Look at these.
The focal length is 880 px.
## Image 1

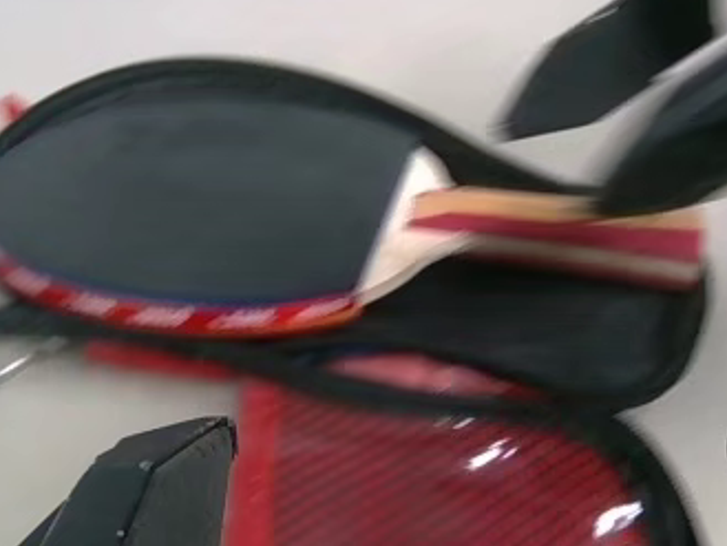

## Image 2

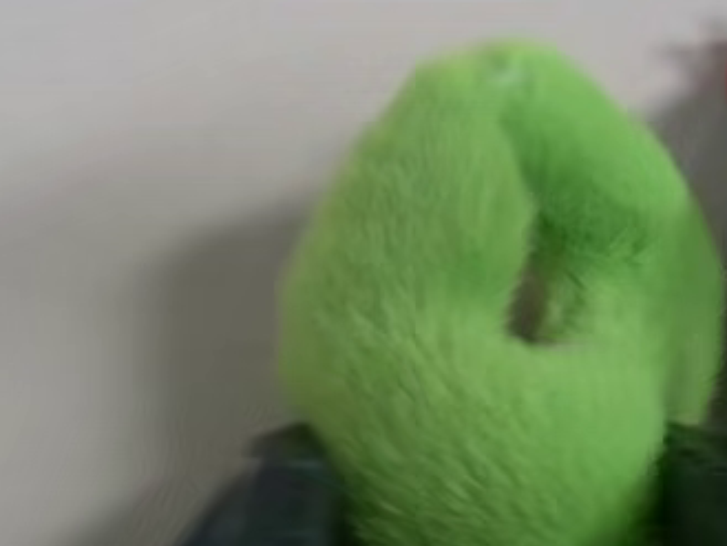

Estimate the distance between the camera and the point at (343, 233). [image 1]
291mm or so.
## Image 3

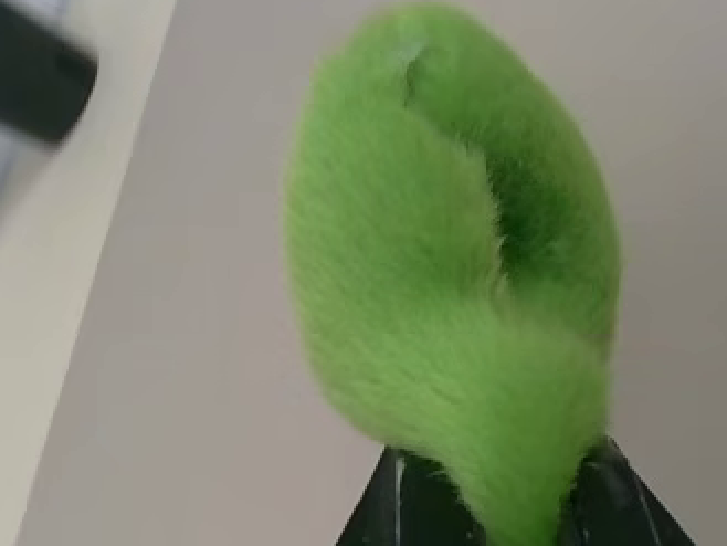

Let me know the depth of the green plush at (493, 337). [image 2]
Somewhere near 83mm.
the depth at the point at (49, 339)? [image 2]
110mm from the camera.
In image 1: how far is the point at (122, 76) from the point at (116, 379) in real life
Straight line: 155mm.
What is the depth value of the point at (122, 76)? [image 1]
371mm.
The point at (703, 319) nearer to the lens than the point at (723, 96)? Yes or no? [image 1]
no
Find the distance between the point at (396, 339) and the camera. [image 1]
Roughly 257mm from the viewpoint.
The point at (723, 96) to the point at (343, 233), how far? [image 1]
My estimate is 148mm.
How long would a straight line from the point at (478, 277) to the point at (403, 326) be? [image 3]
Straight line: 8mm.
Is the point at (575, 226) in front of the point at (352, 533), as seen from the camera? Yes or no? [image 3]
no
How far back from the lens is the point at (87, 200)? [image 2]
I'd estimate 122mm.
